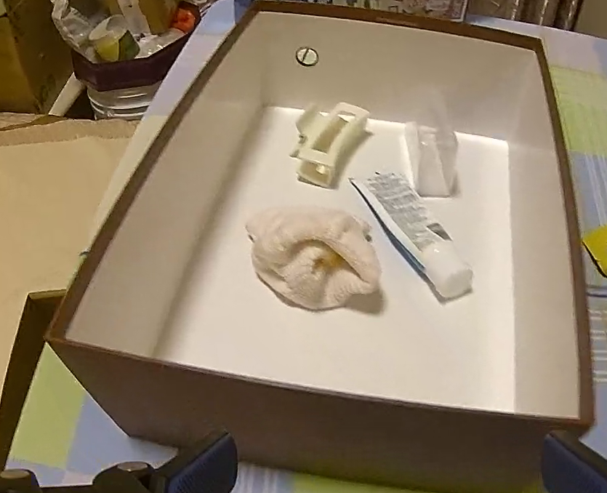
> Which is nearer to us in this shot, the spot at pixel [299, 201] or the spot at pixel [22, 65]?
[A] the spot at pixel [22, 65]
[B] the spot at pixel [299, 201]
B
> Which is nearer to us in this shot, the spot at pixel [232, 129] or the spot at pixel [123, 343]?
[A] the spot at pixel [232, 129]
[B] the spot at pixel [123, 343]
B
> Which is nearer to us in this shot, the spot at pixel [427, 486] or the spot at pixel [392, 42]?
[A] the spot at pixel [427, 486]
[B] the spot at pixel [392, 42]
A
> How far off is the spot at pixel [131, 447] from whoever took this picture?
[A] 0.607 m
[B] 0.309 m
B
> If I drew a straight line from the spot at pixel [299, 201] to the spot at pixel [22, 65], how long would it be?
[A] 2.967 m
[B] 0.889 m
[C] 5.419 m
[D] 1.624 m
B
